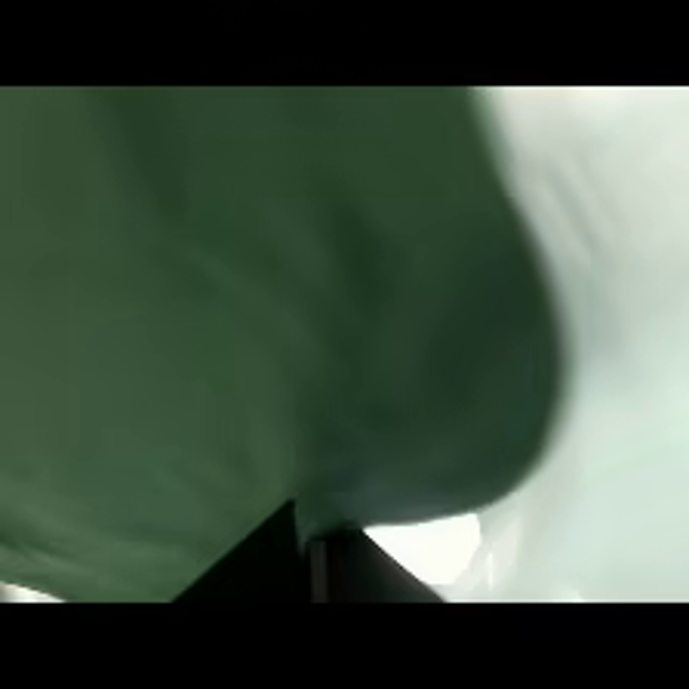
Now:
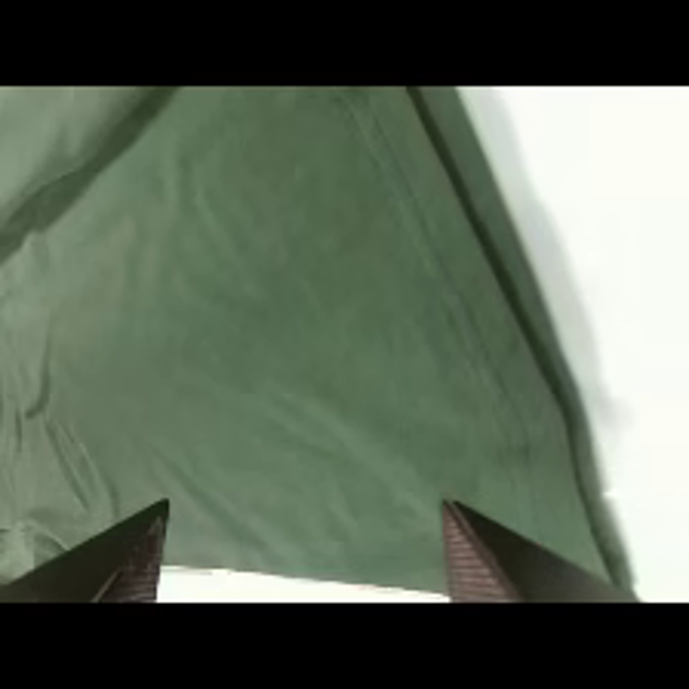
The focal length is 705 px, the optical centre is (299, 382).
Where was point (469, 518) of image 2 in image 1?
on the gripper
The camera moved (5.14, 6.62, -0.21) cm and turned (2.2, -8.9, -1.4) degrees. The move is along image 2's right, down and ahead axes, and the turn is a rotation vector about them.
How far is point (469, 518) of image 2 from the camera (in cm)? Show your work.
Same point in image 1: it moves with the camera, so can't triangulate
Depth ≈ 17.9 cm
